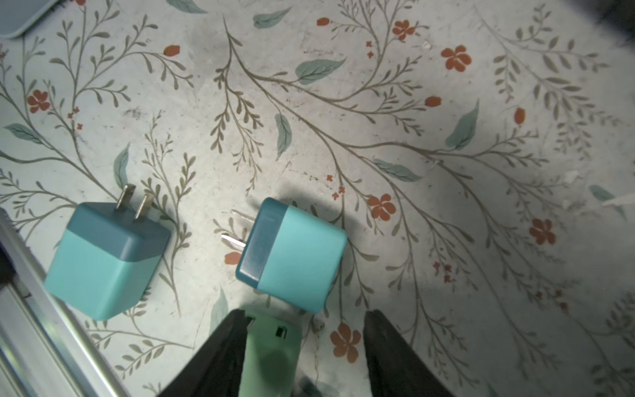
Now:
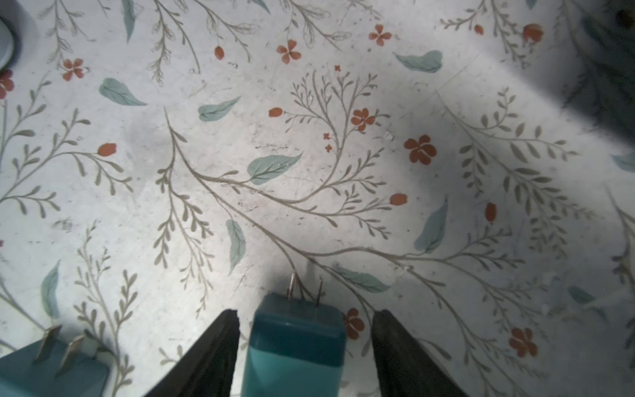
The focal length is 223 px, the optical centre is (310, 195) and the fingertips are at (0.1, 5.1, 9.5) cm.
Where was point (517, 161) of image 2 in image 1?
[548, 71]
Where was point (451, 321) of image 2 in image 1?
[476, 209]
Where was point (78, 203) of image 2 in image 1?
[146, 95]
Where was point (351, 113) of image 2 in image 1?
[393, 24]
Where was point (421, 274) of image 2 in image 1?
[450, 167]
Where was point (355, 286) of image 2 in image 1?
[389, 175]
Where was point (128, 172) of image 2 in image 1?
[190, 71]
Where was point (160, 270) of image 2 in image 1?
[215, 154]
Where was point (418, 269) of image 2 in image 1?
[448, 163]
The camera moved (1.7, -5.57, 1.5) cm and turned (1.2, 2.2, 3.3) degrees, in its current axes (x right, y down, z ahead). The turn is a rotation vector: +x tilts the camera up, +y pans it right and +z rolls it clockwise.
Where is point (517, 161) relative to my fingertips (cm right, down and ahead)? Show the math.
In image 1: (548, 71)
Lens distortion: small
Corrected for the turn = (548, 71) rotated by (-1.2, -2.2, -3.3) degrees = (521, 69)
Shift in y = 69 - 161 = -92 px
Pixels from centre = 69 - 195 = -126 px
Depth = (focal length * move down - pixels from centre * move ahead) / shift = (223 * (-5.57) - (-126) * 1.5) / (-92) = (-1242.11 - (-189)) / (-92) = -1053.11 / (-92) = 11.4 cm
Right of the camera = (x - centre x) * depth / focal length = (517 - 310) * 11.4 / 223 = 10.6 cm
Down from the camera = (y - centre y) * depth / focal length = (161 - 195) * 11.4 / 223 = -1.7 cm
Offset = (right, down, depth) - fingertips = (10.6, -1.7, 11.4) - (0.1, 5.1, 9.5) = (10.5, -6.8, 1.9) cm
If I closed now, would that point be between the fingertips? no
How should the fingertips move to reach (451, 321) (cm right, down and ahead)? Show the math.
In image 1: (476, 209)
Lens distortion: small
Corrected for the turn = (476, 209) rotated by (-1.2, -2.2, -3.3) degrees = (464, 204)
Shift in y = 204 - 321 = -117 px
Pixels from centre = 204 - 195 = 9 px
Depth = (focal length * move down - pixels from centre * move ahead) / shift = (223 * (-5.57) - 9 * 1.5) / (-117) = (-1242.11 - 13.5) / (-117) = -1255.61 / (-117) = 10.7 cm
Right of the camera ≈ 6.8 cm
Down from the camera ≈ 5.6 cm
Offset = (right, down, depth) - fingertips = (6.8, 5.6, 10.7) - (0.1, 5.1, 9.5) = (6.7, 0.5, 1.2) cm
If I closed now, would that point be between the fingertips? no
